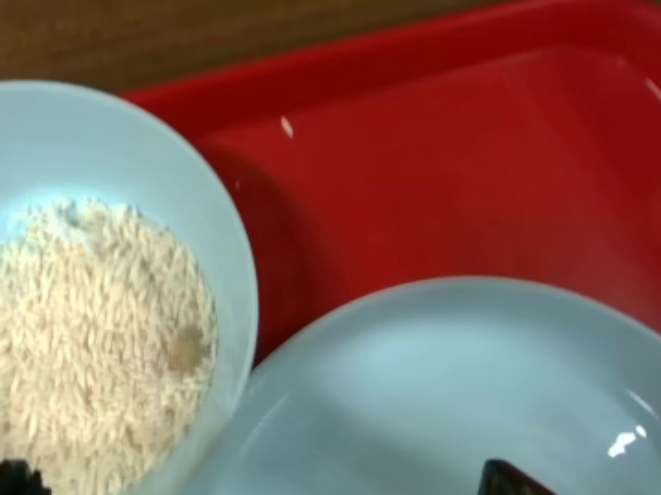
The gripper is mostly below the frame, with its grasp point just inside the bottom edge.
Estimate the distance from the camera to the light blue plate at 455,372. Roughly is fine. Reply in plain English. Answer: From the viewpoint of this photo, the light blue plate at 455,372 is 19 centimeters away.
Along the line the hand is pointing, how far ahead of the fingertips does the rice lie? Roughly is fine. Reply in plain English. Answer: In the pointing direction, the distance still to close between the jaws and the rice is 8 centimeters.
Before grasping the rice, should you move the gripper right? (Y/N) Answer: N
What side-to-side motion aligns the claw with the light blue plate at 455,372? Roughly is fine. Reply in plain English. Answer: Relative to the jaws, the side-to-side position of the light blue plate at 455,372 is 6 centimeters right.
